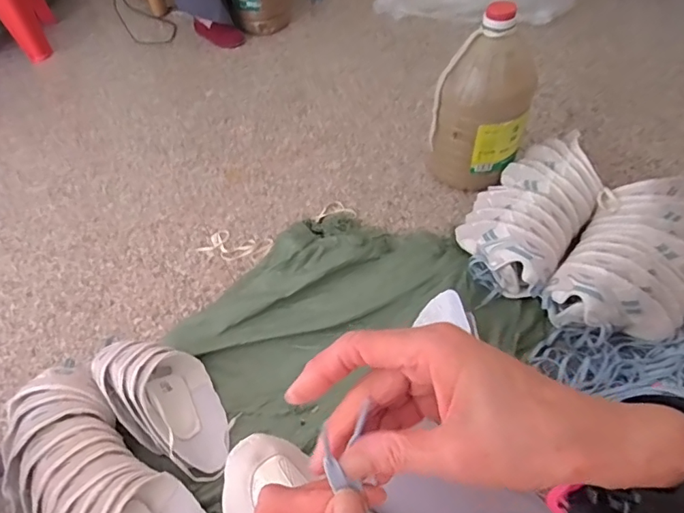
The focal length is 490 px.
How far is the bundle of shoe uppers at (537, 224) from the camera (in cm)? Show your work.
Edge pixels: (579, 131), (480, 283)
Actual size ≈ 39.7 cm
Size in the image = sqrt((579 - 480)^2 + (283 - 131)^2) = 181 px
Distance from the camera = focal length * actual size / size in the image = 490 * 39.7 / 181 = 107.5 cm
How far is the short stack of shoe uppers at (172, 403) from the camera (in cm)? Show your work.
Edge pixels: (126, 340), (212, 481)
Actual size ≈ 30.4 cm
Size in the image = sqrt((212 - 126)^2 + (481 - 340)^2) = 165 px
Distance from the camera = focal length * actual size / size in the image = 490 * 30.4 / 165 = 90.3 cm
